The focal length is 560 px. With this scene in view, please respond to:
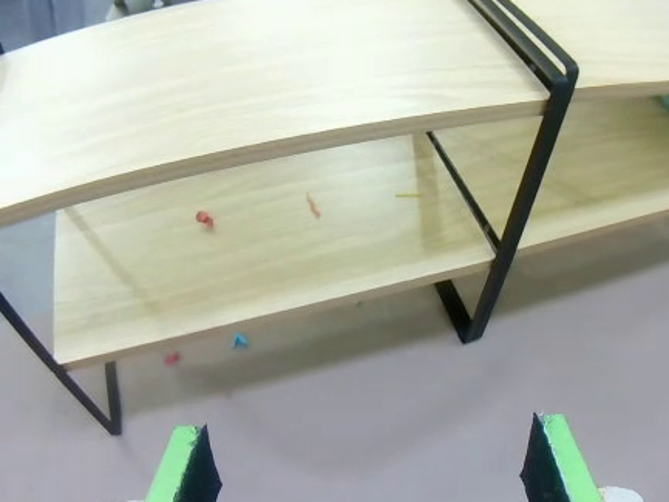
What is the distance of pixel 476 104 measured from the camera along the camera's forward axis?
0.340 metres

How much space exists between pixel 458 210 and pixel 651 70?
0.735 ft

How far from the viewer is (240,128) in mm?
326

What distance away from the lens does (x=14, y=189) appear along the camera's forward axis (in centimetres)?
30.5

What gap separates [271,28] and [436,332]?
0.382 m

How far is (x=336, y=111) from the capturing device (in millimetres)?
334

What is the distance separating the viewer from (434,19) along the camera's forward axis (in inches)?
16.00

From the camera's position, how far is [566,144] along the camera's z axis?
0.586m

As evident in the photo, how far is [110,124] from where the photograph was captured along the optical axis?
1.100ft

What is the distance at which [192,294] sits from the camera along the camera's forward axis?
469mm

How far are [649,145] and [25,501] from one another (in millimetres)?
819

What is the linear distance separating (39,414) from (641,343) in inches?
28.35

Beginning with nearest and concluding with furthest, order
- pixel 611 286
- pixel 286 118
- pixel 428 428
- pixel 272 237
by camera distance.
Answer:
pixel 286 118, pixel 272 237, pixel 428 428, pixel 611 286

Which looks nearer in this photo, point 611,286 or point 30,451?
point 30,451

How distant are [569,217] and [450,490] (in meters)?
0.297

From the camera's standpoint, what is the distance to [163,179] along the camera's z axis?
0.317 m

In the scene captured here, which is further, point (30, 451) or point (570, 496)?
point (30, 451)

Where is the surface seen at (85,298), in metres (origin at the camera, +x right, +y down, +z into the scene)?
(-0.222, 0.040, 0.466)

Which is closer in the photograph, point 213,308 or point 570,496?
point 570,496

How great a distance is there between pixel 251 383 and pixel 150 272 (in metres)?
0.179

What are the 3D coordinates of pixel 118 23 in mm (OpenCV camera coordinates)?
(-179, -188, 415)

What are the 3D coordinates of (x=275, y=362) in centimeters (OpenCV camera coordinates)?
(-6.5, 12.1, 60.5)

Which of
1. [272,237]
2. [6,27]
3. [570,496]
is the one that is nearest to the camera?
[570,496]
